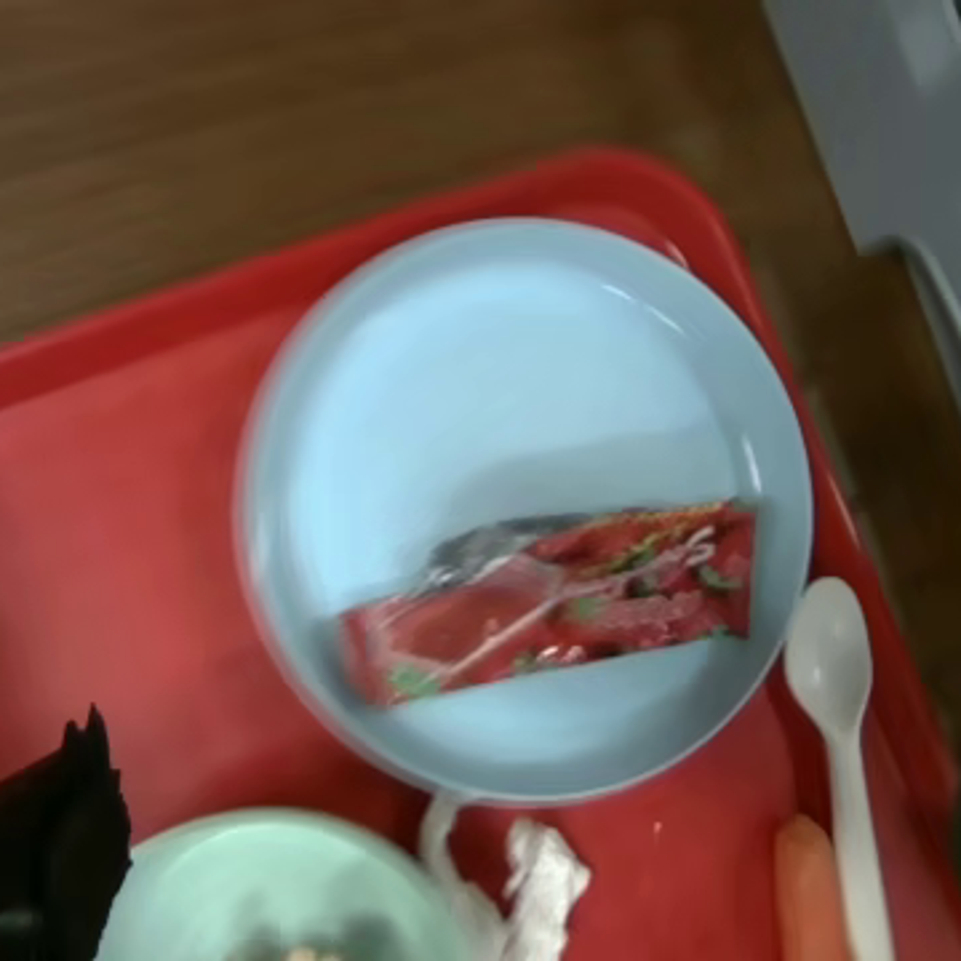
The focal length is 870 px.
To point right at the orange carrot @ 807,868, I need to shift 0.09 m right and 0.17 m down.
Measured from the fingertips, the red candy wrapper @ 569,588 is 0.19 m away.
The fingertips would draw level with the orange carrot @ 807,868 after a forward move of 0.13 m.
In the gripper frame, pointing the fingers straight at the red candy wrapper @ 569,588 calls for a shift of 0.01 m right and 0.09 m down.
